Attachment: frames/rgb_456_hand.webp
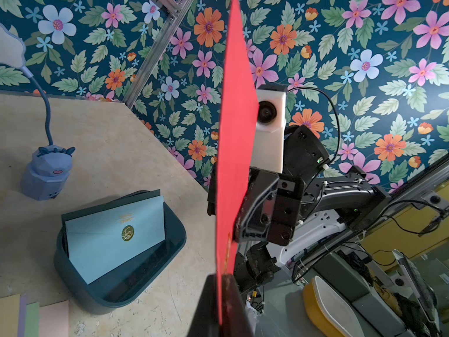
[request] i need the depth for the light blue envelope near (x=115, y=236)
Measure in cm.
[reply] 37.5
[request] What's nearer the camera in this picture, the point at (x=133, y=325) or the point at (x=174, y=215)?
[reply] point at (x=133, y=325)
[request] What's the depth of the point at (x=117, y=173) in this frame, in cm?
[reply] 56.3
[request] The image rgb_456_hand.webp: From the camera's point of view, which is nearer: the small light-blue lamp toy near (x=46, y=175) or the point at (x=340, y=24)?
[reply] small light-blue lamp toy near (x=46, y=175)
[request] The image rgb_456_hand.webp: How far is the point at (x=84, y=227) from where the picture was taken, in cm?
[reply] 32.2
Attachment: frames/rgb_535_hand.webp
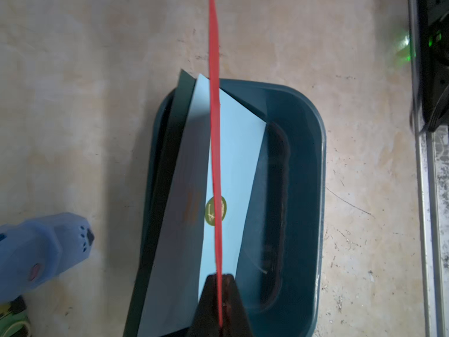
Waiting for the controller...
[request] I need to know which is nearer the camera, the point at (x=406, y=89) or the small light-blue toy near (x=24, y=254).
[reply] small light-blue toy near (x=24, y=254)
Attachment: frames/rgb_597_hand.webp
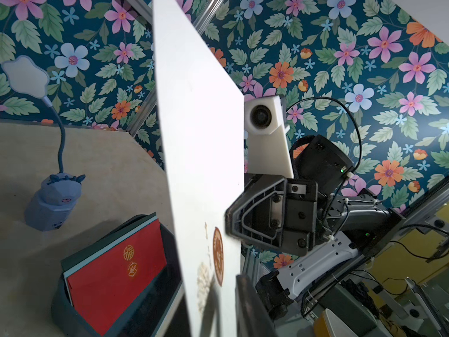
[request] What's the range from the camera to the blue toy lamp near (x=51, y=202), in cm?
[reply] 32.6
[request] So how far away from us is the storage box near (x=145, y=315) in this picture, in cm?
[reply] 36.9
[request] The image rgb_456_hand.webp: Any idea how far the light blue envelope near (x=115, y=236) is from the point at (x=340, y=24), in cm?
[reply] 82.6
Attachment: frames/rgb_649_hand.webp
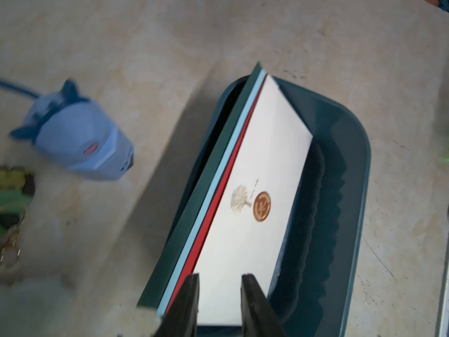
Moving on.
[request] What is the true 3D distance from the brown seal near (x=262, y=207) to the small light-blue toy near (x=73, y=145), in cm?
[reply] 17.0
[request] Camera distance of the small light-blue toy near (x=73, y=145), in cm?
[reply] 15.3
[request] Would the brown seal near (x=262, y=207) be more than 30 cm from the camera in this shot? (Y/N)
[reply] N
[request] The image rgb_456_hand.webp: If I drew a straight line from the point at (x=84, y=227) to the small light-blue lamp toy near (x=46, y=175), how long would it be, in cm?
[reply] 12.0
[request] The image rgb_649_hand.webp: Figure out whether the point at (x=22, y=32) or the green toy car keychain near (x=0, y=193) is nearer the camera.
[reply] green toy car keychain near (x=0, y=193)
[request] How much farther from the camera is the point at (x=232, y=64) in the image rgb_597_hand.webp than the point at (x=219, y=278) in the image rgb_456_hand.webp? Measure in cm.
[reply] 71.2
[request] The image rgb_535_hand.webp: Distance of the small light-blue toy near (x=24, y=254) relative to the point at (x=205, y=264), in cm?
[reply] 15.1
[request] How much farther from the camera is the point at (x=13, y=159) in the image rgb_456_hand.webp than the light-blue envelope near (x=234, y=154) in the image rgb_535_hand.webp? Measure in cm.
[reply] 18.4
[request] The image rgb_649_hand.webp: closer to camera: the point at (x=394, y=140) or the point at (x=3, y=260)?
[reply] point at (x=3, y=260)
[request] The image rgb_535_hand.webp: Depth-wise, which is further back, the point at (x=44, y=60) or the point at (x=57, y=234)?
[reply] point at (x=44, y=60)
